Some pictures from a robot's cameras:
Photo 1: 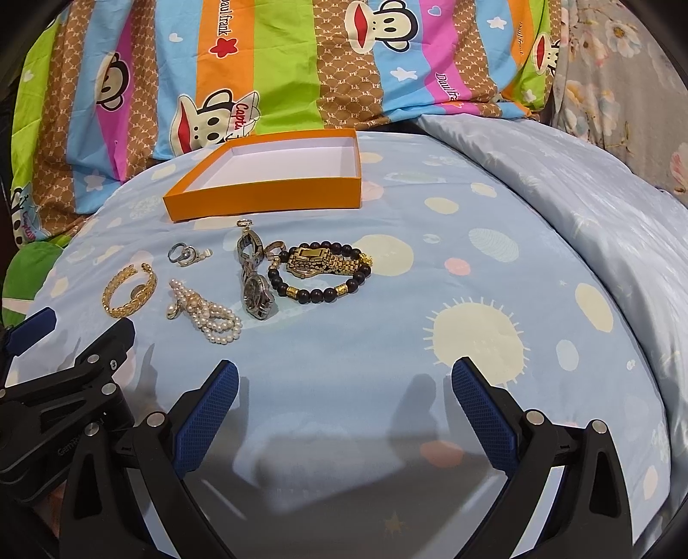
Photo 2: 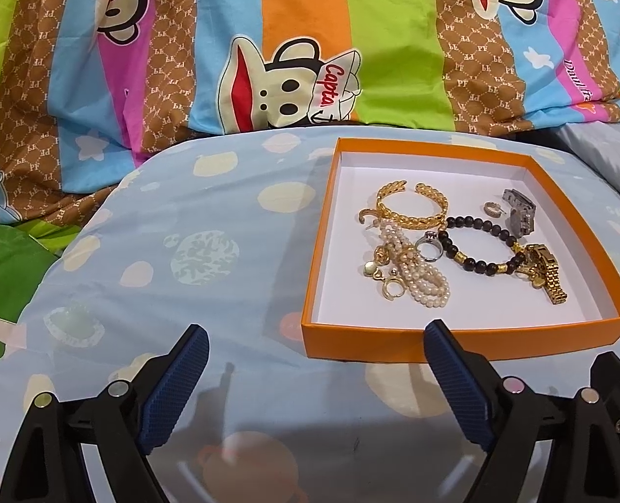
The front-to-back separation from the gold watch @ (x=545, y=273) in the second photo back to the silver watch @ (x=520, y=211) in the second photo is 0.030 m.
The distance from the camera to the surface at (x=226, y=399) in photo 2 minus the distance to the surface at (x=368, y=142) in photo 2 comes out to -0.143 m.
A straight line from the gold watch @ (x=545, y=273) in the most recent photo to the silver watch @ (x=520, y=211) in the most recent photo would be 0.054 m long.
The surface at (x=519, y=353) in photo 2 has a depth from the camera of 0.125 m.
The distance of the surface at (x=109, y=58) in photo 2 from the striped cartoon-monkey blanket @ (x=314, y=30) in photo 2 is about 0.370 m.
